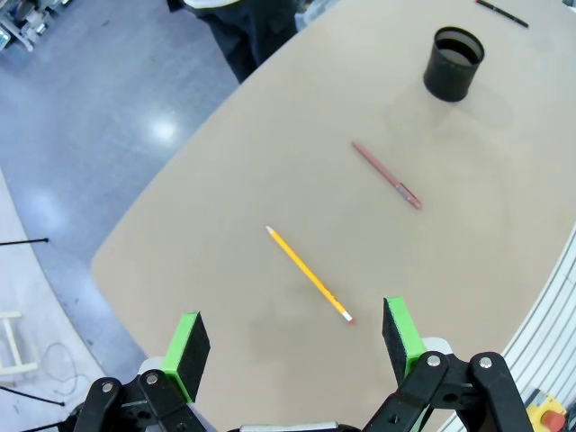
Question: How far is the yellow pencil at (309,274) from me, looking through this camera (m)?
Answer: around 0.45 m

Question: which of the pen holder at (453,63) and the spot at (117,38) does the camera see from farther away
Answer: the spot at (117,38)

Question: what is distance of the reddish-brown pen at (386,175) to the camera
I need it in m.
Answer: around 0.46 m

Question: The spot at (449,100) or the spot at (121,131), farther from camera?
Answer: the spot at (121,131)

Question: Is the spot at (58,224) less than 1.2 m away from where the picture was taken? Write 1 for yes and 0 for no.
Answer: 0

Question: Camera-to-spot at (121,63) range (m)?
Answer: around 1.90 m

Question: distance camera the spot at (34,280)
I need it in m.
Answer: around 1.67 m

Question: Work out how far the spot at (298,23) is from the camera's viewpoint. I need it in m.
Answer: around 1.52 m

